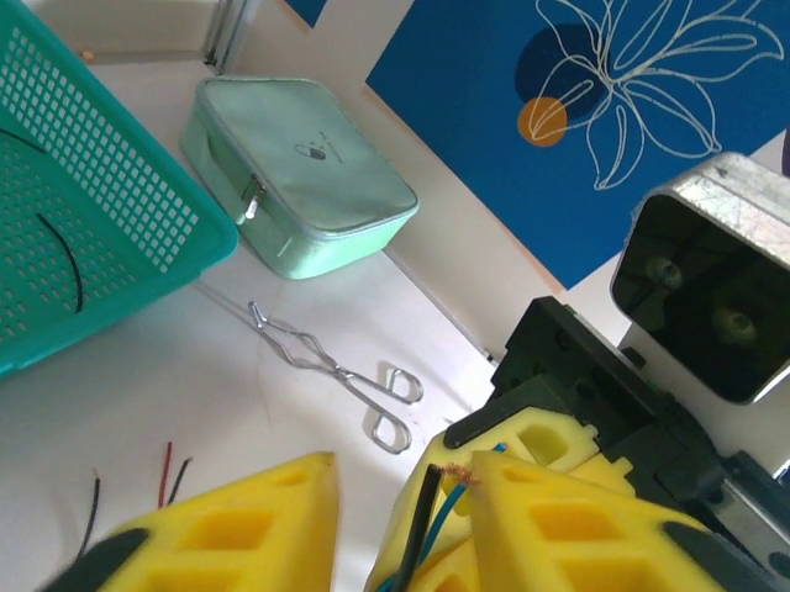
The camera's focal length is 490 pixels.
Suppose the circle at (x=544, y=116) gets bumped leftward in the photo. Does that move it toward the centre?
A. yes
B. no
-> A. yes
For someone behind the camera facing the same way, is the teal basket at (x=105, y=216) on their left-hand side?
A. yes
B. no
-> A. yes
